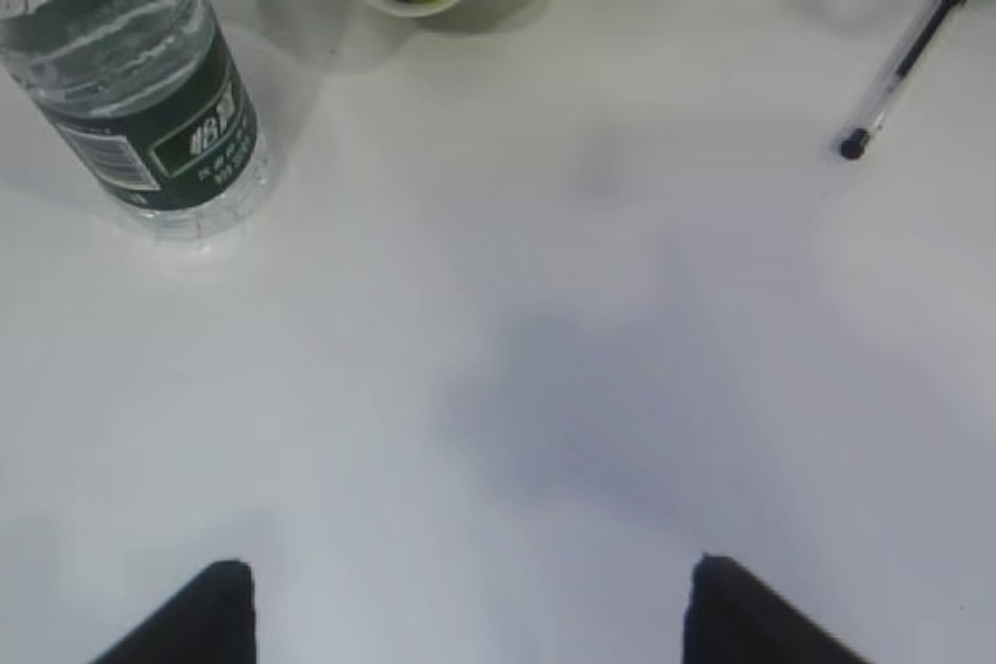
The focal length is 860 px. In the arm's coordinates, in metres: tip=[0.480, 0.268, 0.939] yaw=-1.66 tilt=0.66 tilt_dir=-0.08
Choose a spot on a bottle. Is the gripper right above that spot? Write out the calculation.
Bottle: at (132, 79)
Spot straight below the gripper: (466, 638)
Gap right in the picture ≈ -0.089 m
Gap up in the picture ≈ 0.142 m
Picture right, in the arm's axes = (cos(yaw), sin(yaw)) = (cos(-1.66), sin(-1.66)) = (-0.089, -0.996)
Picture up, in the arm's axes = (-sin(yaw), cos(yaw)) = (0.996, -0.089)
Move = gap right × picture right + gap up × picture up = -0.089 × (-0.089, -0.996) + 0.142 × (0.996, -0.089) = (0.149, 0.076) m
Goal = tip + move = (0.480, 0.268) + (0.149, 0.076) = (0.629, 0.344) m
Distance to move = √(0.149² + 0.076²) = 0.167 m
Lined up (within 0.02 m)? 0.167 ≥ 0.02, so no
